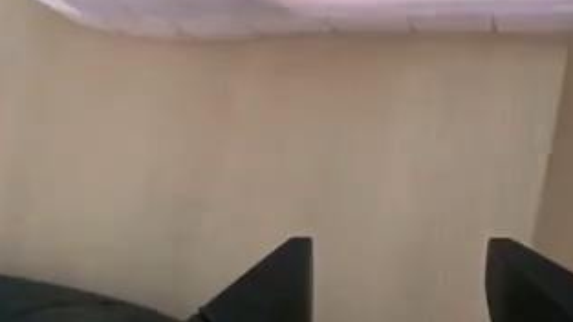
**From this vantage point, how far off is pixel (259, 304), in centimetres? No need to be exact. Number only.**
8

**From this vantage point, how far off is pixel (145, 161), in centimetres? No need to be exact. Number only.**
37

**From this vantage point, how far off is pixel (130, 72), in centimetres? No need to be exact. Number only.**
39

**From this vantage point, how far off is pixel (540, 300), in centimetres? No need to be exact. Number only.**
8

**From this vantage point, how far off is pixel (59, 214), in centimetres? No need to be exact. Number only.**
39

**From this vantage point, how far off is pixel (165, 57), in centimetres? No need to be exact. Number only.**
38

